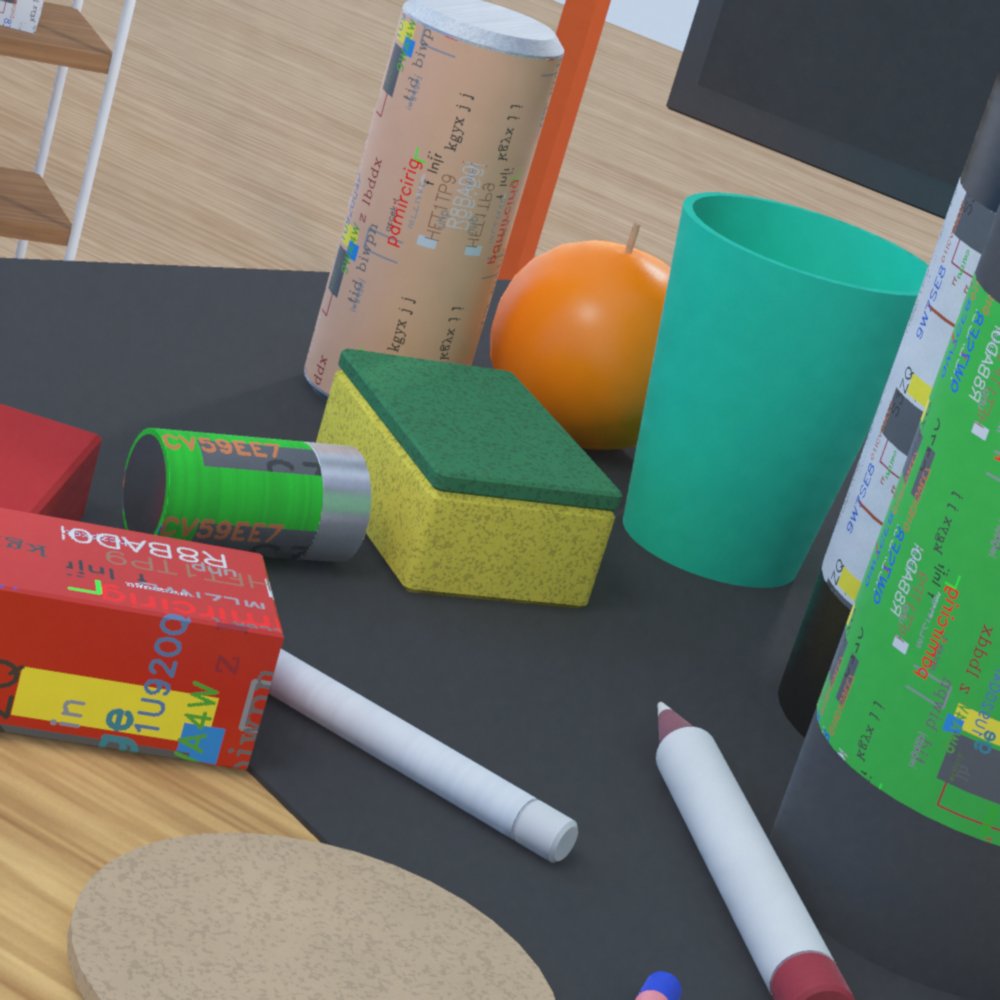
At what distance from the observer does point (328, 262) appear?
355.7 cm

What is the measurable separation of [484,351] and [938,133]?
18.8 cm

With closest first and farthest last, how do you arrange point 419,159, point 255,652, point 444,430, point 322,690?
point 255,652 → point 322,690 → point 444,430 → point 419,159

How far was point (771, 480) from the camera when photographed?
811mm

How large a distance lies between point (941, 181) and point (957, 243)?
19.5 centimetres

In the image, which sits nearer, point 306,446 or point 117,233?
point 306,446

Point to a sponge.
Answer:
(471, 481)

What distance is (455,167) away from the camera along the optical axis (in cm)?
83.6

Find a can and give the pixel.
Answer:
(436,185)

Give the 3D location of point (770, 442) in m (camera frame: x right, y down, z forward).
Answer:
(0.081, -0.017, 0.805)

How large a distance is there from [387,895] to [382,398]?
22.6 centimetres

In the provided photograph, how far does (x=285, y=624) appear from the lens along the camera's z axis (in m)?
0.71

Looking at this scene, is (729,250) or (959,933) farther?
(729,250)

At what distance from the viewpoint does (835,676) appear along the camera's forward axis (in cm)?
64.2

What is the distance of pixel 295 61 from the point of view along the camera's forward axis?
457.7 cm

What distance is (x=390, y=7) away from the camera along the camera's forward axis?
17.157 ft

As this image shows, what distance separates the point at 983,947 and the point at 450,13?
0.35 meters

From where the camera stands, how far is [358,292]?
0.86 meters

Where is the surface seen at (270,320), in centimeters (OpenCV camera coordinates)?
(-8.1, -6.3, 93.7)
